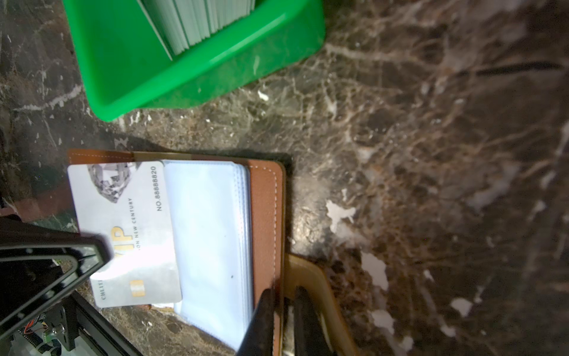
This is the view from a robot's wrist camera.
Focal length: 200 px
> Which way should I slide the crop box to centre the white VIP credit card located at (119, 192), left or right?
Left.
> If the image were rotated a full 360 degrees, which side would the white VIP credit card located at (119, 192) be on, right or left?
Left.
